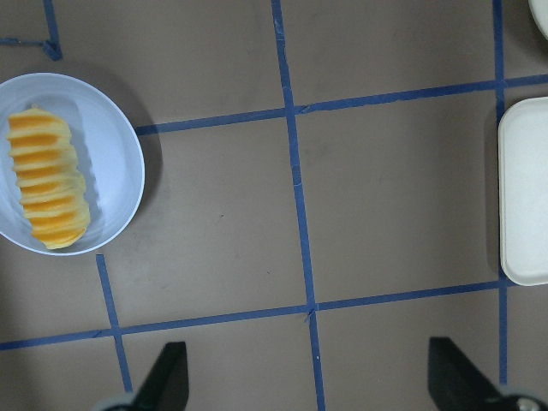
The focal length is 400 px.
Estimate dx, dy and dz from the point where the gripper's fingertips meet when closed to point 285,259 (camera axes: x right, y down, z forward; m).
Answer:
(0.000, 0.007, 0.322)

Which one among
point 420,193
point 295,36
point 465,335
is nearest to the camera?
point 295,36

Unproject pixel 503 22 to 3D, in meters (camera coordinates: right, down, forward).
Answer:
(0.249, -0.200, 0.432)

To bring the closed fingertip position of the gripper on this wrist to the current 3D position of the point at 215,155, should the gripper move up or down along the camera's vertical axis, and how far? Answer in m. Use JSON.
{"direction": "up", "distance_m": 0.115}

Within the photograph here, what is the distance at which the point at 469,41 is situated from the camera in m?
0.44

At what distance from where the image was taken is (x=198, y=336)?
0.50 meters

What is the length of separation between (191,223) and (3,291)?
250mm

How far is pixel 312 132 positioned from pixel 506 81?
0.22 meters

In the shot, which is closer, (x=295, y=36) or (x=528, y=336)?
(x=295, y=36)

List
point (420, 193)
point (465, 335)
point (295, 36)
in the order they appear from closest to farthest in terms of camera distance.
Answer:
point (295, 36), point (420, 193), point (465, 335)

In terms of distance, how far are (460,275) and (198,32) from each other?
417 millimetres

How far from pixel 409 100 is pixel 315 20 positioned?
5.36 inches

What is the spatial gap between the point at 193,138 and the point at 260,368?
11.82 inches

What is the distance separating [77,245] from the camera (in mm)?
459

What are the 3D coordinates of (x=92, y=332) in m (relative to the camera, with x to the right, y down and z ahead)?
(-0.230, 0.159, 0.498)

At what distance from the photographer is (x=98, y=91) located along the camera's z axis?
1.359ft

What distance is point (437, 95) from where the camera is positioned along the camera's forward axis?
44.7 cm

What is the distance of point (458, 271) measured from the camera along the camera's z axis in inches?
19.17

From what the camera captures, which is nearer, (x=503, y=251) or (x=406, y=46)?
(x=406, y=46)

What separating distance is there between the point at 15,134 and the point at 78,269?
17.1 centimetres

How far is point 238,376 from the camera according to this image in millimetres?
511

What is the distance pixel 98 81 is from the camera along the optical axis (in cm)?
44.1

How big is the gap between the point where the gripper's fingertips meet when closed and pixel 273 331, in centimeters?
35.4

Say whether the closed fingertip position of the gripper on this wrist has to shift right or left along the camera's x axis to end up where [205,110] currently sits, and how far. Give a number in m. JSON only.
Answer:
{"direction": "left", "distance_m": 0.091}

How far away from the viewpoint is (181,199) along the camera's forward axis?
467mm

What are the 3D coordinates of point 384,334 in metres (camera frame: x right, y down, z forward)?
(0.137, 0.162, 0.502)

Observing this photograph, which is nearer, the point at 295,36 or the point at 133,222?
the point at 295,36
